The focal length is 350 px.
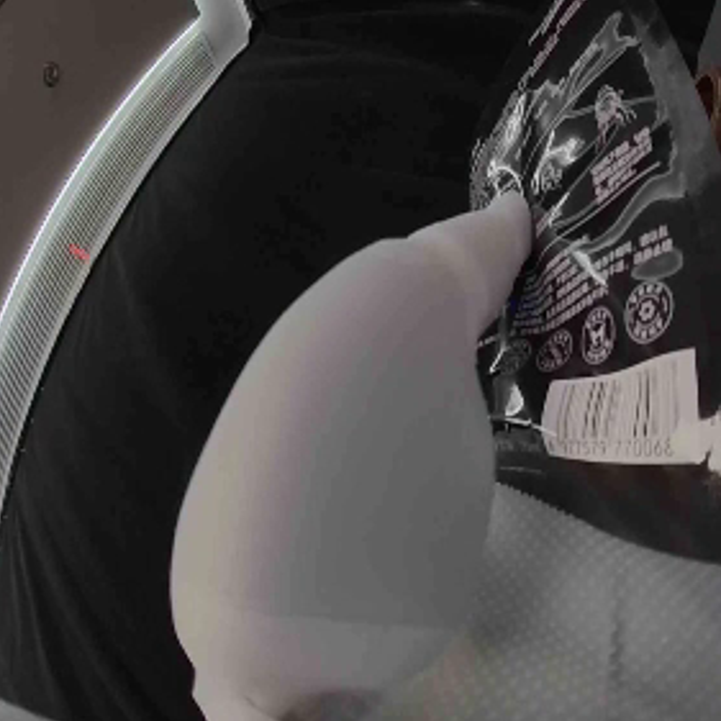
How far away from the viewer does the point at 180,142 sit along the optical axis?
3.626ft

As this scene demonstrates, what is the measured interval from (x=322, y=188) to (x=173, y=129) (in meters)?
0.750

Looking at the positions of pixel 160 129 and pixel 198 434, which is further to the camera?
pixel 160 129

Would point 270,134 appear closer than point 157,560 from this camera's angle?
No

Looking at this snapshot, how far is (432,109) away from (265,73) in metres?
0.682

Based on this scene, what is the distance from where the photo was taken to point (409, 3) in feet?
2.933

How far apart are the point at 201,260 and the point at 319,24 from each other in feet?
2.713

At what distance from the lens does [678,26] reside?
0.544 meters

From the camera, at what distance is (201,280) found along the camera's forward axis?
0.867 meters

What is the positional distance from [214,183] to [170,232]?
0.580 ft

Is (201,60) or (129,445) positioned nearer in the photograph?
(129,445)

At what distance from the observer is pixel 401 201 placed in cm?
76.3

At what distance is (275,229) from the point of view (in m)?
0.844

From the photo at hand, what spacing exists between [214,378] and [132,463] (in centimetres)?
28.7

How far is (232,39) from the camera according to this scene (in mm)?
1130

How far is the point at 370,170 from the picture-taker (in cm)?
81.6

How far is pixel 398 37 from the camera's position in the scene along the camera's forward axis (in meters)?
0.923

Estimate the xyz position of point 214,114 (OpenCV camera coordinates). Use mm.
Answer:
(-560, -688, 1102)

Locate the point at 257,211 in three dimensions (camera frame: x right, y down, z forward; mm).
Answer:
(-280, -307, 883)

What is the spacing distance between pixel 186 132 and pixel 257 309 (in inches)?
30.73

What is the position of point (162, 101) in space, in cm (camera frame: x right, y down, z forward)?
(-75.4, -71.3, 104.3)
